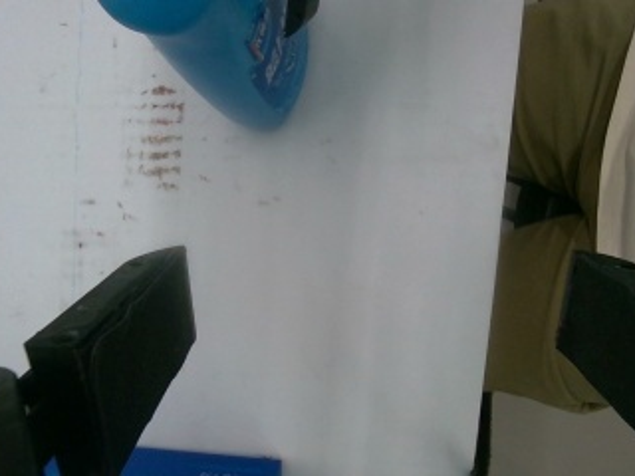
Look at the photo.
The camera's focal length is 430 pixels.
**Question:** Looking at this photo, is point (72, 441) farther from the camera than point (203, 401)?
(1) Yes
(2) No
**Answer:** 2

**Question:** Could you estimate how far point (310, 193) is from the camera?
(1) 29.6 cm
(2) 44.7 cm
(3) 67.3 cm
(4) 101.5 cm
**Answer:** 1

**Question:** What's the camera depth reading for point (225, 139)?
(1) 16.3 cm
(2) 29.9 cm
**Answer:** 2

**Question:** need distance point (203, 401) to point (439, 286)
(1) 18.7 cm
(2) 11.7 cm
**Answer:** 1

